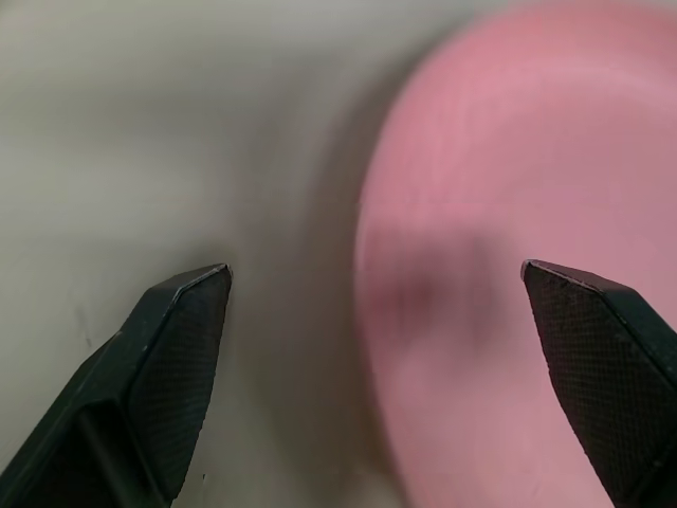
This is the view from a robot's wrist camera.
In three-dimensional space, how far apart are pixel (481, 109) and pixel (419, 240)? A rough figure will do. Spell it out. Forty-nine millimetres.
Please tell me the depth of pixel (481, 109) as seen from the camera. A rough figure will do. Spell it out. One hundred twenty-nine millimetres.
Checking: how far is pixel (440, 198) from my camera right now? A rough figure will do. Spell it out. One hundred twenty millimetres.
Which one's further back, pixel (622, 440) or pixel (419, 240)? Pixel (419, 240).
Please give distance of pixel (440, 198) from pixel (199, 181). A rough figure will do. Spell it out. Sixty-eight millimetres.
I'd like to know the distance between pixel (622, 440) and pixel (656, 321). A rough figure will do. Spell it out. Twenty millimetres.
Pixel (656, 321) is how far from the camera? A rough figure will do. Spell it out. Sixty-seven millimetres.
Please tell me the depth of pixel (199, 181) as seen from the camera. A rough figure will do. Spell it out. One hundred fourteen millimetres.
